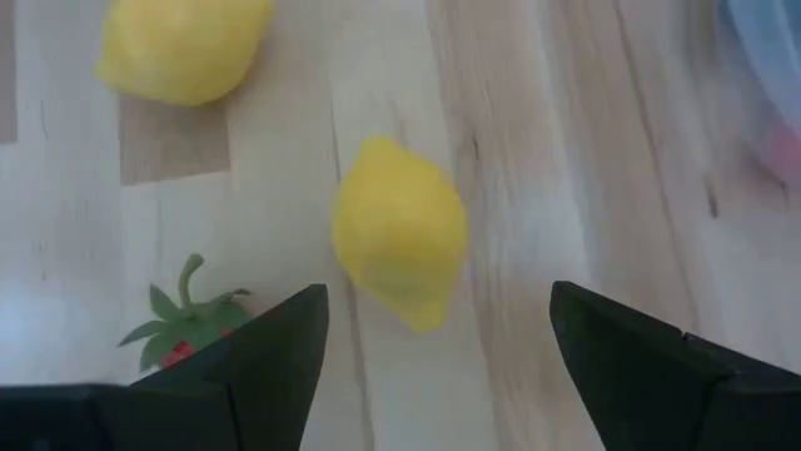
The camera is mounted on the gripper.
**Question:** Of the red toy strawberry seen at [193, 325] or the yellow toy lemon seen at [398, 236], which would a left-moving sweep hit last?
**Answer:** the red toy strawberry

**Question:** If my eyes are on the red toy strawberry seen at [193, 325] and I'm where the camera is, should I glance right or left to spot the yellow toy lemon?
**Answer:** right

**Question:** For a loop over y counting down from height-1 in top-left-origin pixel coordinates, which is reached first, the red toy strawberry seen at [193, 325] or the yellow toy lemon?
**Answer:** the red toy strawberry

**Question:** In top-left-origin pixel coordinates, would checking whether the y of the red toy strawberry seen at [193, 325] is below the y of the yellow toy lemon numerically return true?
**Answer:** no

